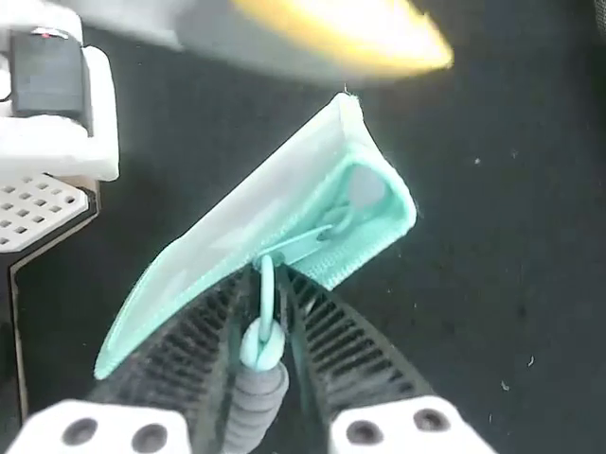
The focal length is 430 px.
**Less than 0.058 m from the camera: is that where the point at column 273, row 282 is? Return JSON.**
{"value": false}

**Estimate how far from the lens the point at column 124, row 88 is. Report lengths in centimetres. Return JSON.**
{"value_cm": 27.3}

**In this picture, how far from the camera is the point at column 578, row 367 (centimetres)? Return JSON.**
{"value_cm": 36.7}

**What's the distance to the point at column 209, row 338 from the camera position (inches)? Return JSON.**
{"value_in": 4.0}

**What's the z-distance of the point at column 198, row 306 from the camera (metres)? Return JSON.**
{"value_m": 0.111}

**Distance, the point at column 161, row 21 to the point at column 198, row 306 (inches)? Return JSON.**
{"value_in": 9.5}

